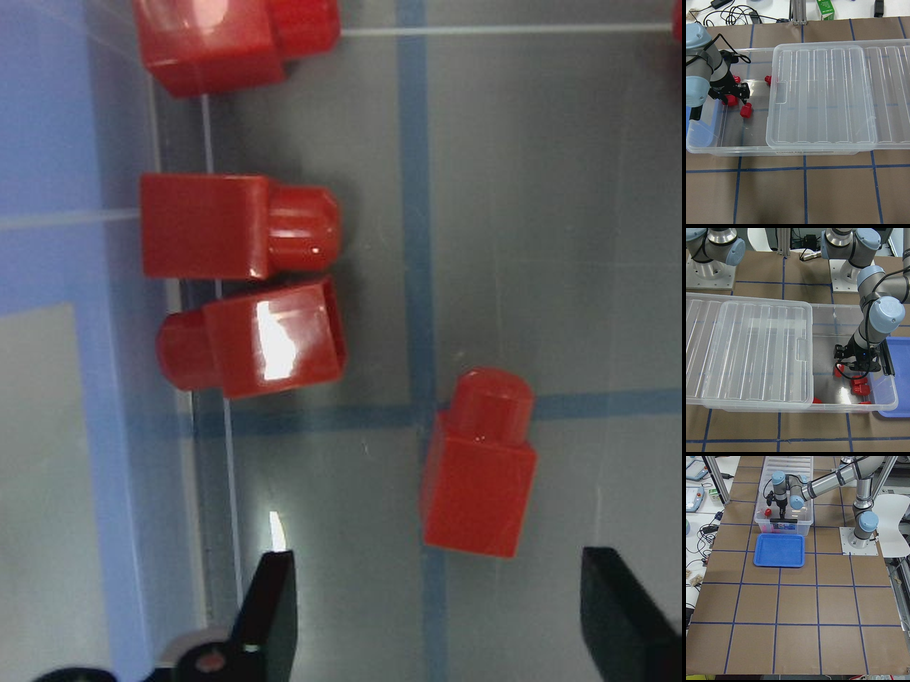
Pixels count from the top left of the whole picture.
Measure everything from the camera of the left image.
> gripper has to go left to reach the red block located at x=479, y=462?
Nope
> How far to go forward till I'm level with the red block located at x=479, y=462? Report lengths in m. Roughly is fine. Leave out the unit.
0.05
